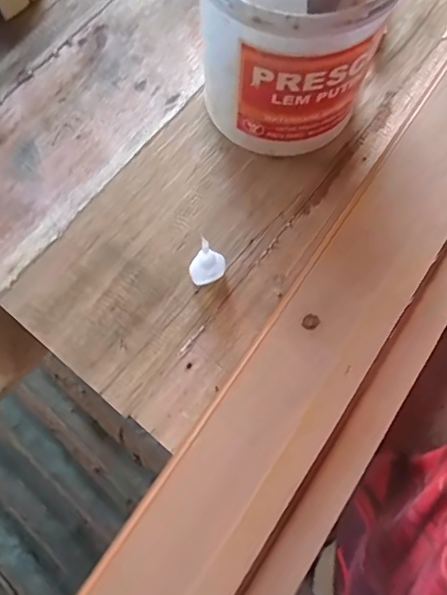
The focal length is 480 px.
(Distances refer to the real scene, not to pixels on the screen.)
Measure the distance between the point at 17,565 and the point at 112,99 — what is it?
0.895 meters

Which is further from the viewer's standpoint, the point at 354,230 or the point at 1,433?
the point at 1,433

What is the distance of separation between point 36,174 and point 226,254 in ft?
0.756

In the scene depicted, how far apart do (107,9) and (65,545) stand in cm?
94.9

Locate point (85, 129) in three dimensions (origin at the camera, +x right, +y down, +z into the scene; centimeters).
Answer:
(-15.9, -19.5, 53.1)

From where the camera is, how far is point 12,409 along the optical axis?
1.046m

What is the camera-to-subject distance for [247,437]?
40.4 cm

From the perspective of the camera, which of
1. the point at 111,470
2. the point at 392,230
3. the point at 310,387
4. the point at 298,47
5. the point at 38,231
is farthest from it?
the point at 111,470

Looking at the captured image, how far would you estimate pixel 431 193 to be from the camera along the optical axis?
1.504 ft

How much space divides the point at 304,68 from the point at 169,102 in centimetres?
20.4

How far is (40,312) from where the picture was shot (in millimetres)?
473

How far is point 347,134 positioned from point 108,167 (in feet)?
0.889

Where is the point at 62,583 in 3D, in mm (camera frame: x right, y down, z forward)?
(-304, 536, 949)

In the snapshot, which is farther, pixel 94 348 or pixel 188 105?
pixel 188 105

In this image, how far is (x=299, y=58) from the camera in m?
0.374

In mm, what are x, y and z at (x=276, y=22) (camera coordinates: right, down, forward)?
(40, -207, 341)

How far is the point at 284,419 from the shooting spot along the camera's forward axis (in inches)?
15.89

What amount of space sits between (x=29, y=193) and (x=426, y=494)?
18.34 inches

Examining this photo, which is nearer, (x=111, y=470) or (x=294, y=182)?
(x=294, y=182)

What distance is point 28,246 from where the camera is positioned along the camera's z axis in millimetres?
493

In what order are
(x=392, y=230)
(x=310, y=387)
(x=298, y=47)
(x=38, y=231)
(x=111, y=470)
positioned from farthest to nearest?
(x=111, y=470) → (x=38, y=231) → (x=392, y=230) → (x=310, y=387) → (x=298, y=47)

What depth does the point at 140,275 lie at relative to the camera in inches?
19.04

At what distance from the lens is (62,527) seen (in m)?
0.983
